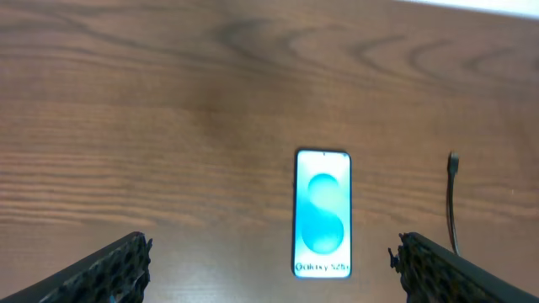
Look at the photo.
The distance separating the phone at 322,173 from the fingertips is 270 mm.
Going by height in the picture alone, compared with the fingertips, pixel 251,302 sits lower.
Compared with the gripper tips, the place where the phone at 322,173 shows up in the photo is higher.
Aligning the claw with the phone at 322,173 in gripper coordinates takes 67 mm to the right and 110 mm down.
